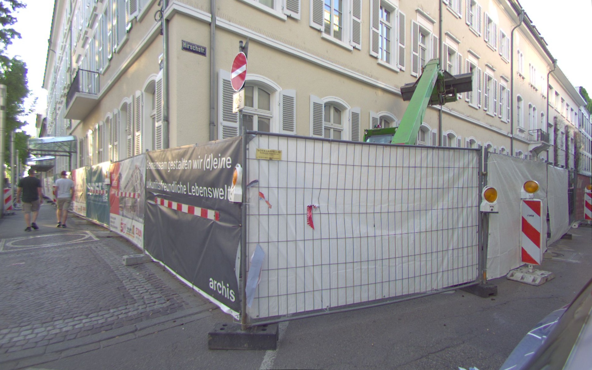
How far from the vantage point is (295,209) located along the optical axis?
316 centimetres

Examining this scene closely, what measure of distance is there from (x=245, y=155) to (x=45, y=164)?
139ft

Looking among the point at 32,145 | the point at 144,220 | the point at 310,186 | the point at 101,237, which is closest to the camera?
the point at 310,186

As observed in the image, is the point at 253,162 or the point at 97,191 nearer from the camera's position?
the point at 253,162

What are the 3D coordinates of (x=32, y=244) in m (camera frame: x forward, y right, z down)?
(7.35, -6.23, 1.44)

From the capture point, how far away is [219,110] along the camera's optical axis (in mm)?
6806

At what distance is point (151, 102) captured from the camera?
8003 millimetres

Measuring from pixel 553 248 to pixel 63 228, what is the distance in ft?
45.3

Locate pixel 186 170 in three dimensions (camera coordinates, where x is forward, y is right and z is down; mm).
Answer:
(4050, -1397, -143)

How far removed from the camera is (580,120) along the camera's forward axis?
147 feet

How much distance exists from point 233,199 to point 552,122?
127 feet

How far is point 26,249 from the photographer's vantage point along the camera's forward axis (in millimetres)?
6753

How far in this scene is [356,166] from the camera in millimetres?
3429

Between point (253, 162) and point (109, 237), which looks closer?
point (253, 162)

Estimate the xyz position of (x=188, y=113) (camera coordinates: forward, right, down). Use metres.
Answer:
(6.37, -2.15, -1.36)

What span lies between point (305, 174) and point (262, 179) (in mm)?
477

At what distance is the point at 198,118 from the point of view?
256 inches

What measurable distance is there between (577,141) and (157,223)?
56.2 meters

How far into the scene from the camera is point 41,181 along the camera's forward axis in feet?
32.2

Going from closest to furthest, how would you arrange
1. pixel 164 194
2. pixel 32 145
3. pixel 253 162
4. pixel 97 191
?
pixel 253 162 < pixel 164 194 < pixel 97 191 < pixel 32 145

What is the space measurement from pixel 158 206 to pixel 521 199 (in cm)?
608

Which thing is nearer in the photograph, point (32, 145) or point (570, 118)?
point (32, 145)

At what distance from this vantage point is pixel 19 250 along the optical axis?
6.69 metres
